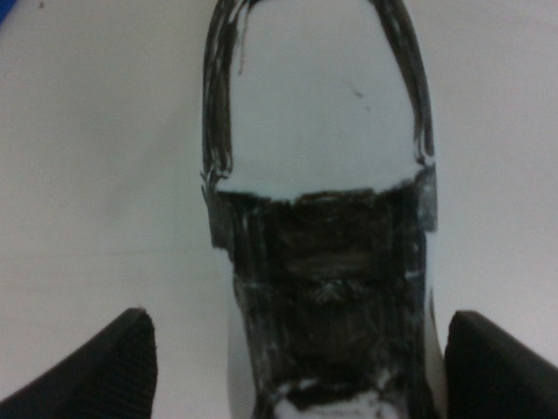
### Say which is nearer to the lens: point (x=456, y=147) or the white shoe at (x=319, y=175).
The white shoe at (x=319, y=175)

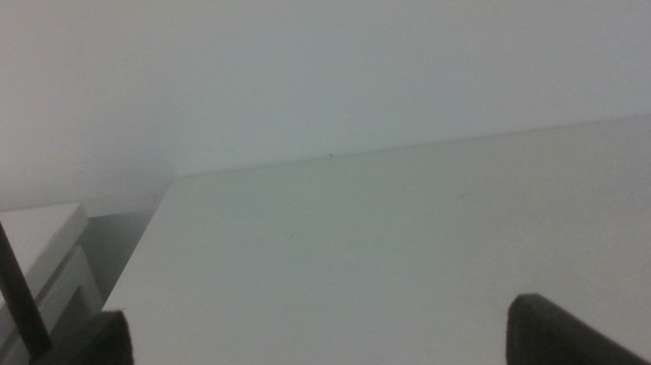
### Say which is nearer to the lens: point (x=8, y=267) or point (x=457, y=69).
Point (x=8, y=267)

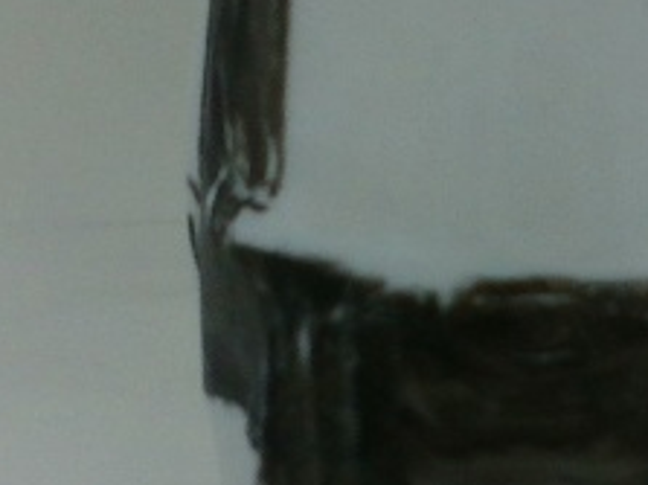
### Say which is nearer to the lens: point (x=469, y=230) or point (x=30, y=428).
Point (x=469, y=230)

